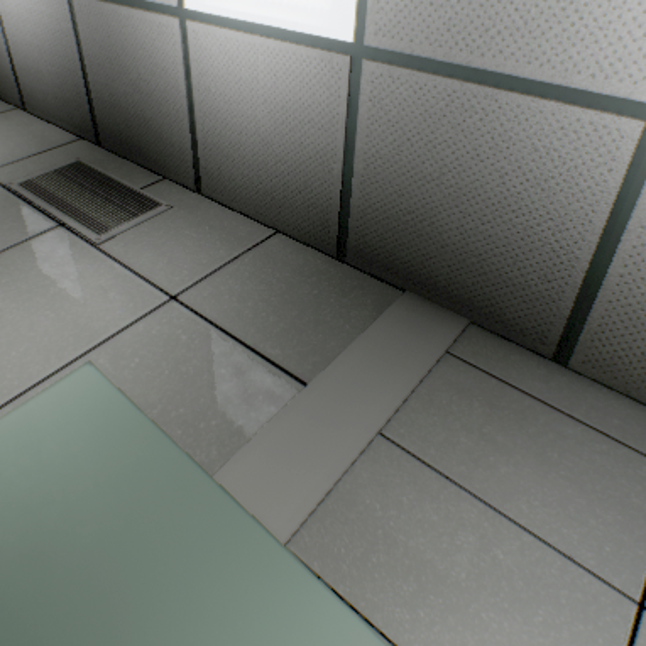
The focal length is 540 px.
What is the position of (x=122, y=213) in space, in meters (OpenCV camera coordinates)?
(-1.10, -0.60, 2.81)

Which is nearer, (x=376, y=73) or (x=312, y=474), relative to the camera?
(x=312, y=474)

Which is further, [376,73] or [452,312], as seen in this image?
[452,312]

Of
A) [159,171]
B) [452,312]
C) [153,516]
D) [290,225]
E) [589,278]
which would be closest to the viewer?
[153,516]

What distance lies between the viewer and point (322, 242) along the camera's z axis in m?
2.60

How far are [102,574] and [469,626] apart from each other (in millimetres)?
908

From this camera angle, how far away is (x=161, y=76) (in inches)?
104

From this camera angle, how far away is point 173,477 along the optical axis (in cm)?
152

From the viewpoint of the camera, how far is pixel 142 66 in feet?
8.86

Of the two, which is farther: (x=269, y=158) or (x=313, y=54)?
(x=269, y=158)

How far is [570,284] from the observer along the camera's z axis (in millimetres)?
1956

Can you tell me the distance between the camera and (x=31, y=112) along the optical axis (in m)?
3.77

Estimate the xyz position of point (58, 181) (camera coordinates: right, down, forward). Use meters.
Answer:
(-1.60, -0.85, 3.04)

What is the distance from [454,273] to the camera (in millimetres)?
2226

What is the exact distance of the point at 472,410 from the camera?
79.1 inches

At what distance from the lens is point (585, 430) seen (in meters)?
1.98

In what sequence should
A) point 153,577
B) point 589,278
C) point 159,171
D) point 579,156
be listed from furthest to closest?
1. point 159,171
2. point 589,278
3. point 579,156
4. point 153,577

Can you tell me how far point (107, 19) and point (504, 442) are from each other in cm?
281

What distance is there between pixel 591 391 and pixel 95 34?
119 inches

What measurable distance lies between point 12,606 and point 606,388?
6.42 feet

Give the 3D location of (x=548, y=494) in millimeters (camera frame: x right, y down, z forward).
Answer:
(666, 493, 1796)

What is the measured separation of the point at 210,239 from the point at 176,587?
1718 mm

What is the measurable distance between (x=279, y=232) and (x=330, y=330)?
75cm
